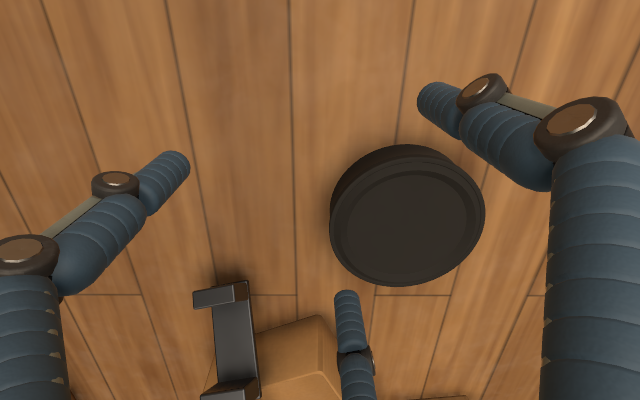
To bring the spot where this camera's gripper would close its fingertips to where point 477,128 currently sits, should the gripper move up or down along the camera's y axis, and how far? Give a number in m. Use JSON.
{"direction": "up", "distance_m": 0.020}

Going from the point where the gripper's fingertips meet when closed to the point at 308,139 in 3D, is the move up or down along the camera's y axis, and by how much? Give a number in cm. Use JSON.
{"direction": "up", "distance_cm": 7.1}

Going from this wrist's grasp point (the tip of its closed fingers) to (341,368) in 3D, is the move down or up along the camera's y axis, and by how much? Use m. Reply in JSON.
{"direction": "down", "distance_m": 0.082}

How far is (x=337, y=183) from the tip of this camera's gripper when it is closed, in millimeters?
238

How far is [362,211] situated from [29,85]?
388mm

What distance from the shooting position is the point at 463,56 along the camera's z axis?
338 mm

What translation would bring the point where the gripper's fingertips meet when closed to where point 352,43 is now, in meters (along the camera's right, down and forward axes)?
(0.034, -0.160, 0.164)

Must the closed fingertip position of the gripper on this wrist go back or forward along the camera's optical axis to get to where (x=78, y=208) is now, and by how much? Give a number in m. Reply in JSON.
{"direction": "back", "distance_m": 0.064}

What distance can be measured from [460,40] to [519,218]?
0.822ft

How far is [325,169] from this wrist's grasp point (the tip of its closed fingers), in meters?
0.235

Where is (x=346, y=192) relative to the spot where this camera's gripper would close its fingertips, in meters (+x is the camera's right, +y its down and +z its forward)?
(0.031, -0.008, 0.191)

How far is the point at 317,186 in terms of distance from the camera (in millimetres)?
410

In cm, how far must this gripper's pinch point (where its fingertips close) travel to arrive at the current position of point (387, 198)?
21.2

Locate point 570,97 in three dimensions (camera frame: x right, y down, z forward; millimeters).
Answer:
(280, -114, 360)

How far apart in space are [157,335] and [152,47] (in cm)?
45.0

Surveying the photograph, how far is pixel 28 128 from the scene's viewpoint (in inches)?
14.54

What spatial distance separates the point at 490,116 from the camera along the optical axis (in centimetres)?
9.0

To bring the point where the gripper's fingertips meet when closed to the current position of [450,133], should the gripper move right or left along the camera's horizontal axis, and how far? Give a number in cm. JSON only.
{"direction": "right", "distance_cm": 4.7}

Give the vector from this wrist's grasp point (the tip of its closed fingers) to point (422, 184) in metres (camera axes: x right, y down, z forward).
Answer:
(0.114, -0.017, 0.189)

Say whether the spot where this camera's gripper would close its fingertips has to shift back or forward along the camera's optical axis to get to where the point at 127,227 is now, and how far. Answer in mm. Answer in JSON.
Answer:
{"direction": "back", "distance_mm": 62}
